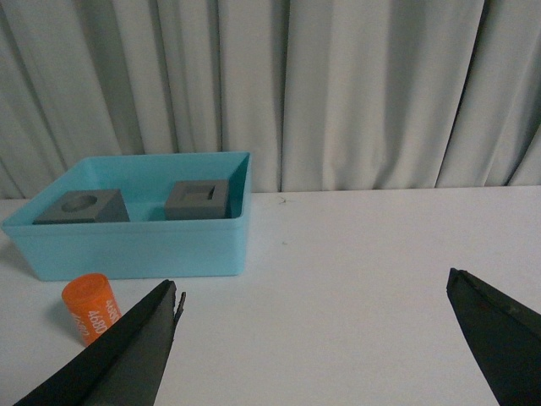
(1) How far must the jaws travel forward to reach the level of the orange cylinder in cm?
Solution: 17.8 centimetres.
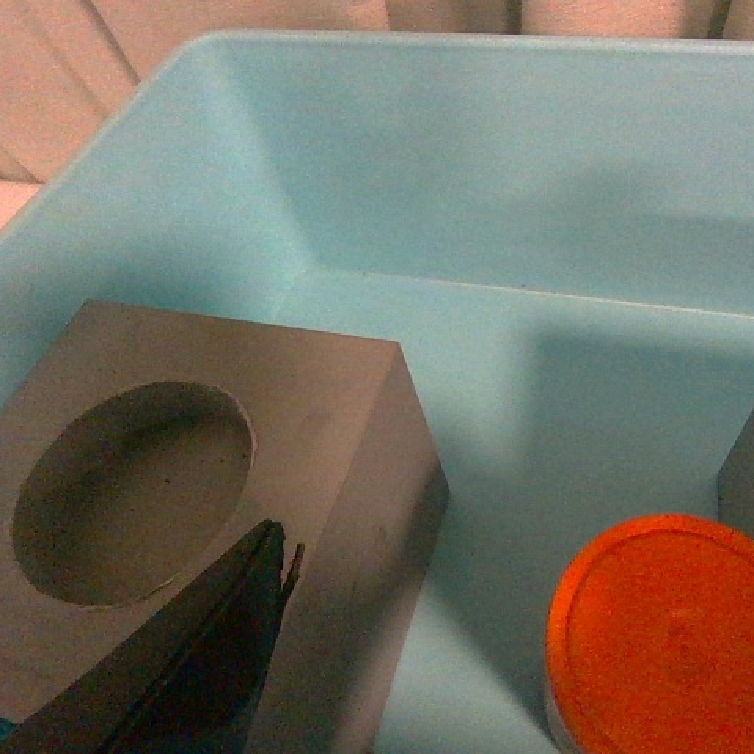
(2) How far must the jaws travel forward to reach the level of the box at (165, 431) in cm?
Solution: 5.1 centimetres.
